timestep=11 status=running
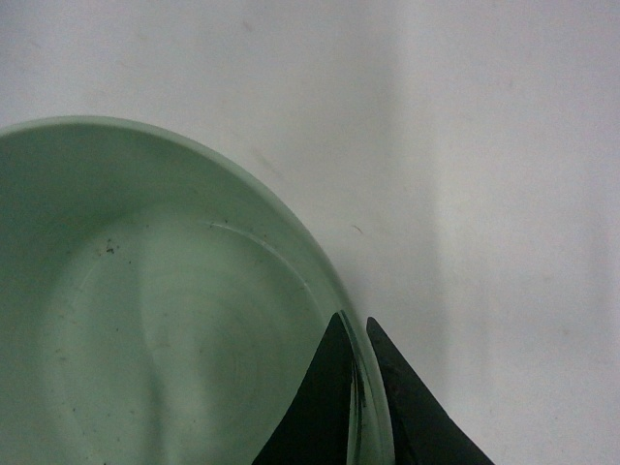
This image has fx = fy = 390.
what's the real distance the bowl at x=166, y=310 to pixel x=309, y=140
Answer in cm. The distance is about 7.4 centimeters.
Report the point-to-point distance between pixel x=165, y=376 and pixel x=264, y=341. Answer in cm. Somewhere around 3.2 centimeters.
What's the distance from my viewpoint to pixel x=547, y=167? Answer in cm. Somewhere near 13.3 centimeters.
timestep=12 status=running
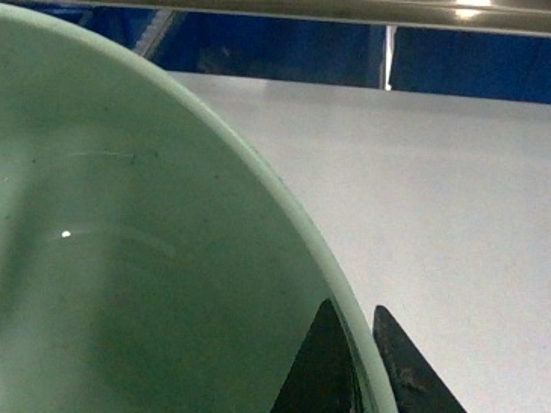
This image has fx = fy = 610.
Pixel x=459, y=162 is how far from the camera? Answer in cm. Close to 44.1 centimeters.
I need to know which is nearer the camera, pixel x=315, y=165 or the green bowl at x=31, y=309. It looks like the green bowl at x=31, y=309 is nearer.
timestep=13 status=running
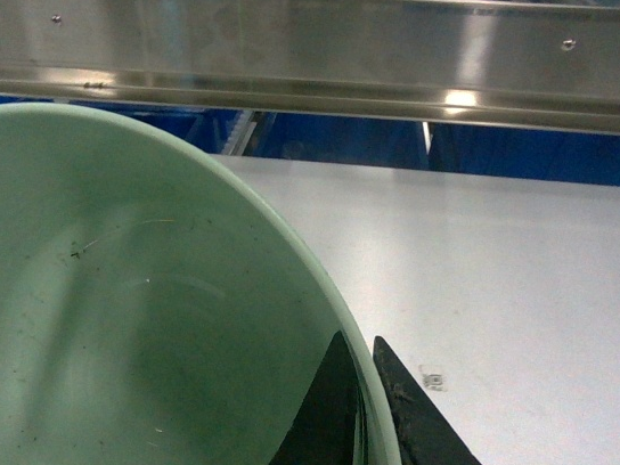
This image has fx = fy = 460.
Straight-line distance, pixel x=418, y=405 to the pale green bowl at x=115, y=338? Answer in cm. Approximately 8.0 centimeters.
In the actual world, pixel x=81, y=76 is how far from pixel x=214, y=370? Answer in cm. Estimated: 40.9 centimeters.
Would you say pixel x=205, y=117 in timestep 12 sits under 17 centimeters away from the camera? yes
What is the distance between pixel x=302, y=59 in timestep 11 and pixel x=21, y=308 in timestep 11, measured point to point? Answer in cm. About 12.4 centimeters, straight-line.
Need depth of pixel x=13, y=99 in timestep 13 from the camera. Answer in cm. 45.5 centimeters from the camera.
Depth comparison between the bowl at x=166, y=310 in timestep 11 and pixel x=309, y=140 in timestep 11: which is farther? Farther: pixel x=309, y=140 in timestep 11
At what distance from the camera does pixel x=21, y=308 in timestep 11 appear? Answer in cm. That's 11.4 centimeters.
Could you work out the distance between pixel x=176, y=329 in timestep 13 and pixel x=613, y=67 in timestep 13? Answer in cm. Looks like 40.4 centimeters.
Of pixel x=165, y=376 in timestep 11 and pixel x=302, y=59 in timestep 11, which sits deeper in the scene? It's pixel x=302, y=59 in timestep 11.
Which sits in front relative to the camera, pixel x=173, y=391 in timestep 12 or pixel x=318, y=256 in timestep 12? Going with pixel x=318, y=256 in timestep 12.
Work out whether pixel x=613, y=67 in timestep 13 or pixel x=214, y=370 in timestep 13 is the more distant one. Pixel x=613, y=67 in timestep 13 is farther.
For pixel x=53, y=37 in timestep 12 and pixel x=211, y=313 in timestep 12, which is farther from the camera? That would be pixel x=211, y=313 in timestep 12.
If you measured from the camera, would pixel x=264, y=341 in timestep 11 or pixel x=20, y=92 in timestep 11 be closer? Pixel x=264, y=341 in timestep 11 sits closer.
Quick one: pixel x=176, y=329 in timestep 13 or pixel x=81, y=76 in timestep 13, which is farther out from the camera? Pixel x=81, y=76 in timestep 13 is farther.
